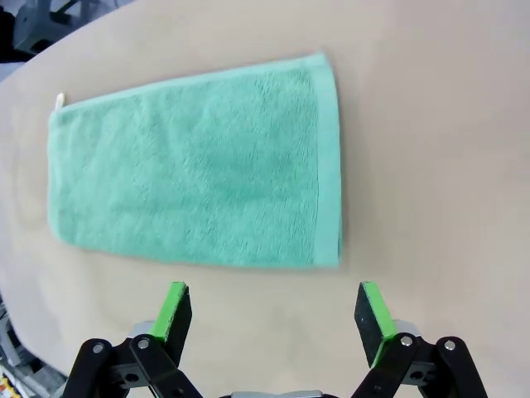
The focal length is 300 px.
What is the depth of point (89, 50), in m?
0.278
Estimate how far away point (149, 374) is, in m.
0.078
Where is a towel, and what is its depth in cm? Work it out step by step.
Location: (199, 166)
Edges: (194, 76), (194, 263)
Apparent size = 263 - 76 = 187 px
True size ≈ 17.1 cm
Depth = focal length × true size / apparent size = 300 × 17.1 / 187 = 27.4 cm
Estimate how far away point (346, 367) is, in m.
0.271
